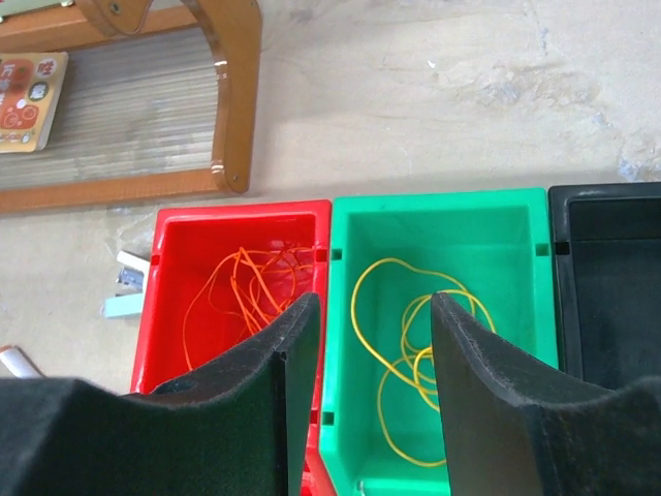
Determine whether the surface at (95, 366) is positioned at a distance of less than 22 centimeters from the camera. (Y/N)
N
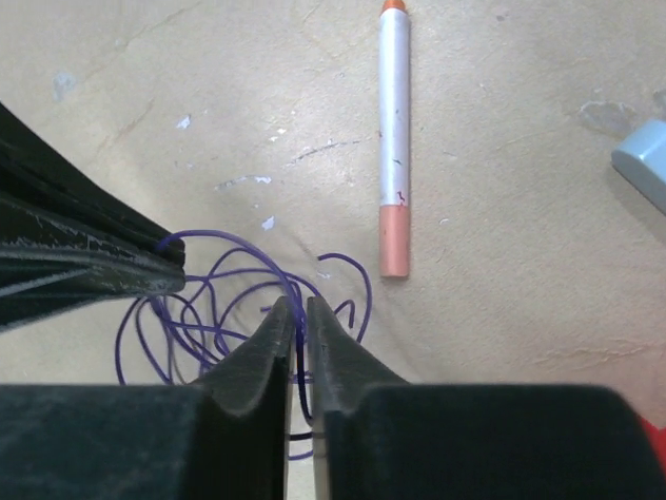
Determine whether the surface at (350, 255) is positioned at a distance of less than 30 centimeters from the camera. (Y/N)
Y
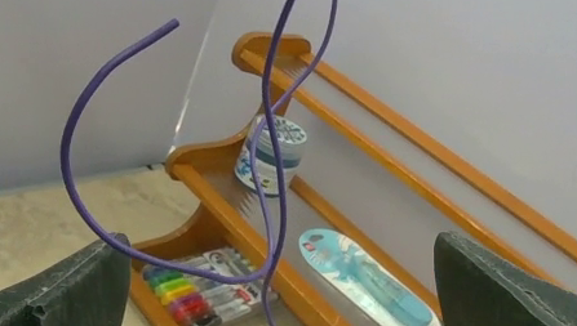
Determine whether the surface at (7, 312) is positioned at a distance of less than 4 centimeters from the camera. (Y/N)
N
